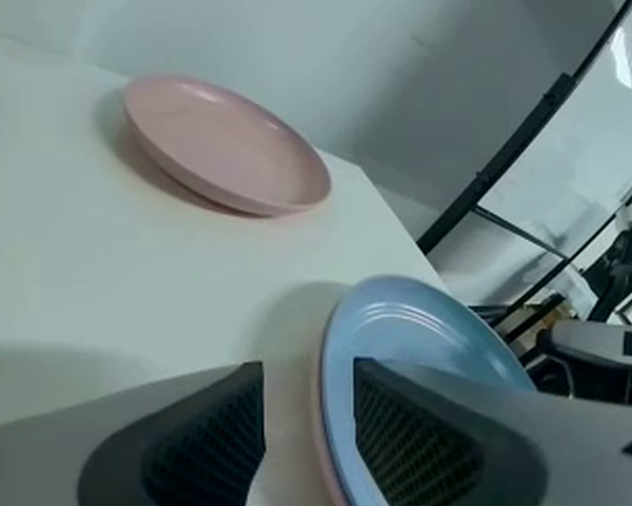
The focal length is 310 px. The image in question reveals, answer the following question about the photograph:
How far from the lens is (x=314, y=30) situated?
52.4 cm

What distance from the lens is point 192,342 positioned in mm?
181

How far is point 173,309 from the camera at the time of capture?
188 millimetres

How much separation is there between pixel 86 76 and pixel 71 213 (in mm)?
233

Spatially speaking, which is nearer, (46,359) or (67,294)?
(46,359)

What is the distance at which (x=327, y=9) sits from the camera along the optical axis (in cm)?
49.7

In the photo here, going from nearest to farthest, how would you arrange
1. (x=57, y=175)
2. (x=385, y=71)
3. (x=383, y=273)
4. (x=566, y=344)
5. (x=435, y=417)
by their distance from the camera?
(x=435, y=417)
(x=57, y=175)
(x=566, y=344)
(x=383, y=273)
(x=385, y=71)

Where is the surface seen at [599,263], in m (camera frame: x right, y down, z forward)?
(2.069, 0.138, 1.859)

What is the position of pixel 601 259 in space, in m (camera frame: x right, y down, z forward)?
(2.109, 0.110, 1.872)

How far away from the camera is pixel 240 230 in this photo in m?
0.273

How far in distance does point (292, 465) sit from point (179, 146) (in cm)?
29.5

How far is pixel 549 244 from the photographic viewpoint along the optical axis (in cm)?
102.6

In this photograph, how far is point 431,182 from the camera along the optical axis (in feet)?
3.232

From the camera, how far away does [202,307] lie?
0.662 feet

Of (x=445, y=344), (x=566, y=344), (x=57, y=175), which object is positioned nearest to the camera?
(x=57, y=175)

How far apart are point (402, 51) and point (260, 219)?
58.3 cm

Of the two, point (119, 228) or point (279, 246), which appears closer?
point (119, 228)

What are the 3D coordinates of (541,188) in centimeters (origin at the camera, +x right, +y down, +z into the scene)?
(57.1, -14.8, 68.3)

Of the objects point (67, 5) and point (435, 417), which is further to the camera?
point (67, 5)

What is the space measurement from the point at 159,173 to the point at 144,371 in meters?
0.177

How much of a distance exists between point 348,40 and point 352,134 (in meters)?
0.237

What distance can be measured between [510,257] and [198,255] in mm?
2021

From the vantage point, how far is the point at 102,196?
0.672ft
